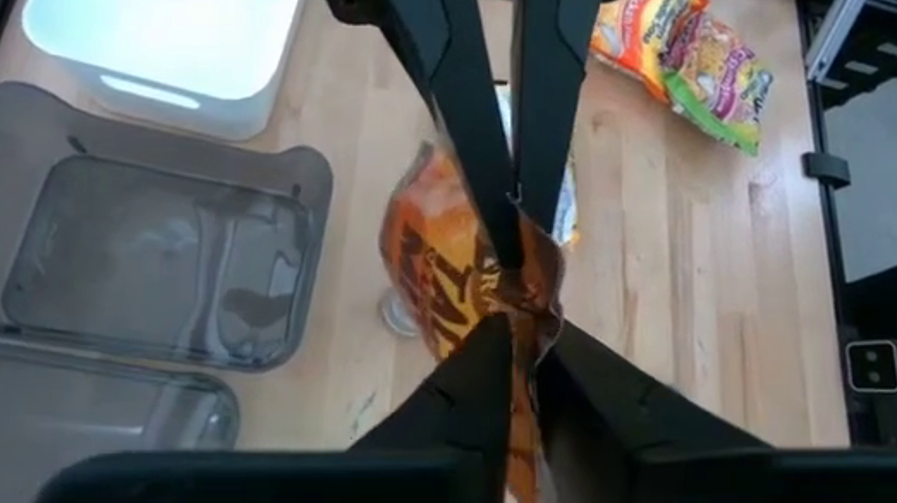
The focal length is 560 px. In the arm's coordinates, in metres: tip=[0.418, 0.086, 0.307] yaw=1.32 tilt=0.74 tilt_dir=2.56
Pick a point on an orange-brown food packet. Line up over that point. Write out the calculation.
Orange-brown food packet: at (454, 270)
Where the gripper would land: (518, 329)
Gap right in the picture ≈ -0.009 m
Gap up in the picture ≈ 0.015 m
Picture right, in the arm's axes = (cos(yaw), sin(yaw)) = (cos(1.32), sin(1.32)) = (0.248, 0.969)
Picture up, in the arm's axes = (-sin(yaw), cos(yaw)) = (-0.969, 0.248)
Move = gap right * picture right + gap up * picture up = -0.009 * (0.248, 0.969) + 0.015 * (-0.969, 0.248) = (-0.017, -0.005) m
New position = tip + move = (0.418, 0.086) + (-0.017, -0.005) = (0.401, 0.081) m
Length of the move = sqrt((-0.017)^2 + (-0.005)^2) = 0.018 m
Lined up to begin with (within 0.02 m)? 0.018 < 0.02, so yes
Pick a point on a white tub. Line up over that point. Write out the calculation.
White tub: at (170, 21)
Where the gripper would land: (518, 329)
Gap right in the picture ≈ -0.150 m
Gap up in the picture ≈ 0.247 m
Picture right, in the arm's axes = (cos(yaw), sin(yaw)) = (cos(1.32), sin(1.32)) = (0.248, 0.969)
Picture up, in the arm's axes = (-sin(yaw), cos(yaw)) = (-0.969, 0.248)
Move = gap right * picture right + gap up * picture up = -0.150 * (0.248, 0.969) + 0.247 * (-0.969, 0.248) = (-0.277, -0.084) m
New position = tip + move = (0.418, 0.086) + (-0.277, -0.084) = (0.141, 0.002) m
Length of the move = sqrt((-0.277)^2 + (-0.084)^2) = 0.289 m
Lined up to begin with (within 0.02 m)? 0.289 >= 0.02, so no
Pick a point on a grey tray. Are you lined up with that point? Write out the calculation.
Grey tray: at (153, 261)
Where the gripper would land: (518, 329)
Gap right in the picture ≈ -0.144 m
Gap up in the picture ≈ 0.089 m
Picture right, in the arm's axes = (cos(yaw), sin(yaw)) = (cos(1.32), sin(1.32)) = (0.248, 0.969)
Picture up, in the arm's axes = (-sin(yaw), cos(yaw)) = (-0.969, 0.248)
Move = gap right * picture right + gap up * picture up = -0.144 * (0.248, 0.969) + 0.089 * (-0.969, 0.248) = (-0.122, -0.117) m
New position = tip + move = (0.418, 0.086) + (-0.122, -0.117) = (0.296, -0.031) m
Length of the move = sqrt((-0.122)^2 + (-0.117)^2) = 0.169 m
Lined up (within 0.02 m)? 0.169 >= 0.02, so no
